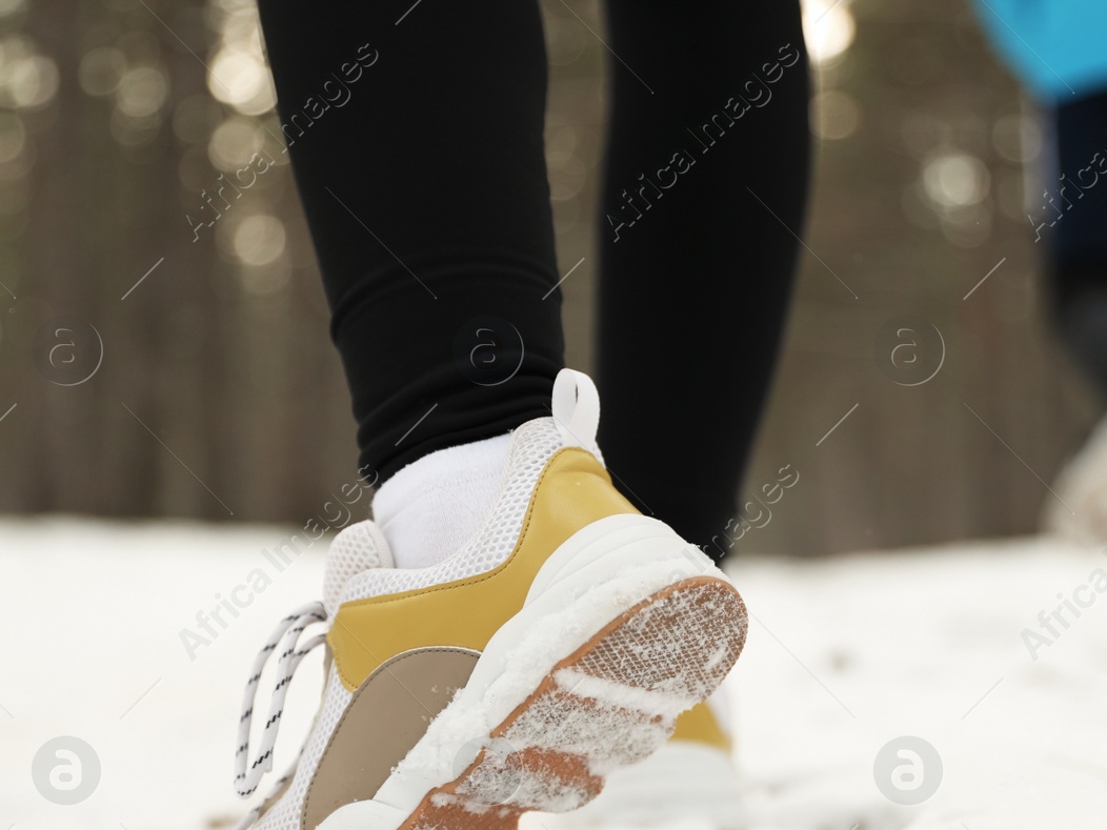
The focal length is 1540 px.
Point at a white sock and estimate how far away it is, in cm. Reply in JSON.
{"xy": [440, 500], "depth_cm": 55.9}
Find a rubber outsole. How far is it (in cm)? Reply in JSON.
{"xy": [524, 773], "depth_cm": 52.7}
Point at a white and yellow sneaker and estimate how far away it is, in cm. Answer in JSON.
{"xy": [467, 704], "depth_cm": 52.0}
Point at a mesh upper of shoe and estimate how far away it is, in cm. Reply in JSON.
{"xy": [381, 580], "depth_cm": 56.2}
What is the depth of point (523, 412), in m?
0.57
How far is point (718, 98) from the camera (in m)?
0.67
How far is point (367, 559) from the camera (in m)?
0.57
